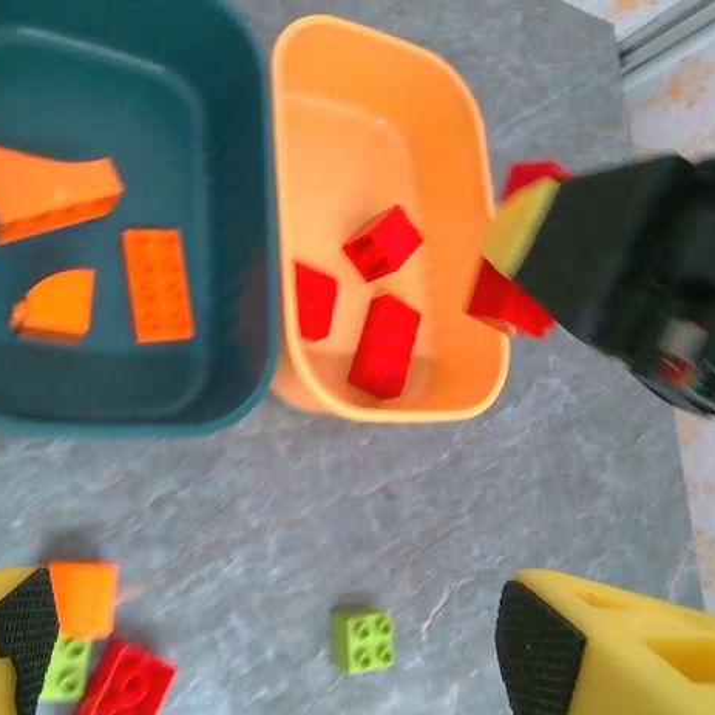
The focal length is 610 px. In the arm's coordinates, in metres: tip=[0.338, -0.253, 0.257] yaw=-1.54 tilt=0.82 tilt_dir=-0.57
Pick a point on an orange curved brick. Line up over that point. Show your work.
Orange curved brick: at (54, 309)
Spot straight below the gripper: (30, 526)
Offset right in the image: about -0.001 m
Offset up in the image: about 0.103 m
Image right, in the arm's axes = (cos(yaw), sin(yaw)) = (cos(-1.54), sin(-1.54)) = (0.031, -1.000)
Image up, in the arm's axes = (-sin(yaw), cos(yaw)) = (1.000, 0.031)
Move = offset right * image right + offset up * image up = -0.001 * (0.031, -1.000) + 0.103 * (1.000, 0.031) = (0.103, 0.004) m
Goal = tip + move = (0.338, -0.253) + (0.103, 0.004) = (0.441, -0.249) m
Length of the move = sqrt(0.103^2 + 0.004^2) = 0.103 m
Lined up before moving (within 0.02 m)? 0.103 >= 0.02, so no
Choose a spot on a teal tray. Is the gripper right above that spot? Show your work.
Teal tray: at (155, 85)
Spot straight below the gripper: (30, 526)
Offset right in the image: about 0.054 m
Offset up in the image: about 0.260 m
Image right, in the arm's axes = (cos(yaw), sin(yaw)) = (cos(-1.54), sin(-1.54)) = (0.031, -1.000)
Image up, in the arm's axes = (-sin(yaw), cos(yaw)) = (1.000, 0.031)
Move = offset right * image right + offset up * image up = 0.054 * (0.031, -1.000) + 0.260 * (1.000, 0.031) = (0.262, -0.046) m
Goal = tip + move = (0.338, -0.253) + (0.262, -0.046) = (0.600, -0.299) m
Length of the move = sqrt(0.262^2 + (-0.046)^2) = 0.266 m
Lined up (within 0.02 m)? 0.266 >= 0.02, so no
